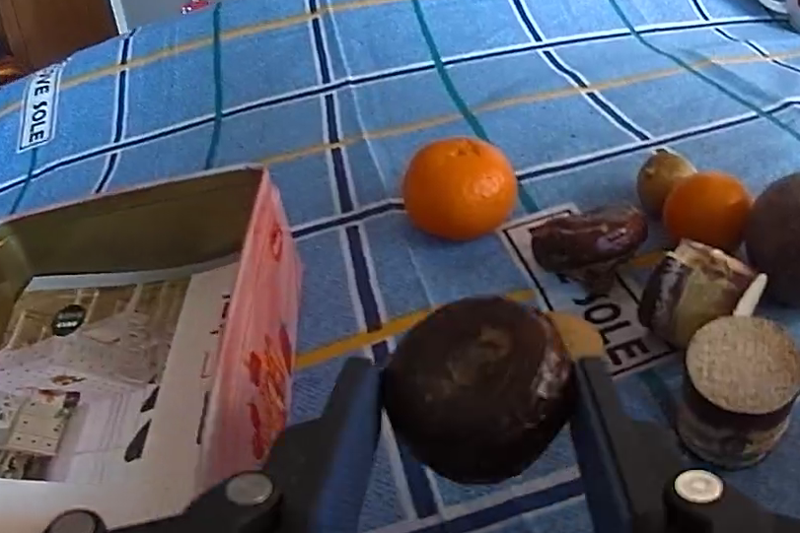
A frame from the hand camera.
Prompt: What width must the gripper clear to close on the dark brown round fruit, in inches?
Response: 1.5

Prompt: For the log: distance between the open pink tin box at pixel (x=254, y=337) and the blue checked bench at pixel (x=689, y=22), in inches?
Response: 16.8

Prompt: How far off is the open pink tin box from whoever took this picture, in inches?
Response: 6.5

